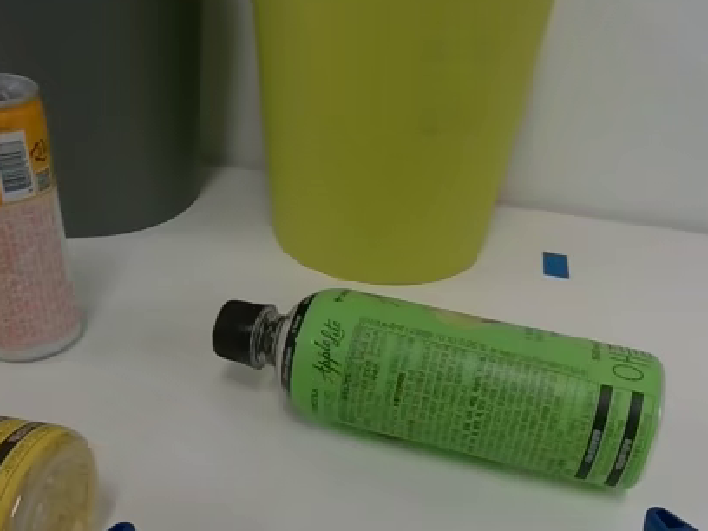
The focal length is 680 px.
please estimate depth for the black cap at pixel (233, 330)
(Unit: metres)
0.326 m
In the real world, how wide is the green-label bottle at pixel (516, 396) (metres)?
0.062 m
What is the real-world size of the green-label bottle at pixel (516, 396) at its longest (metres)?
0.203 m
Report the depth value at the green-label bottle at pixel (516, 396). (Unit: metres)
0.287 m
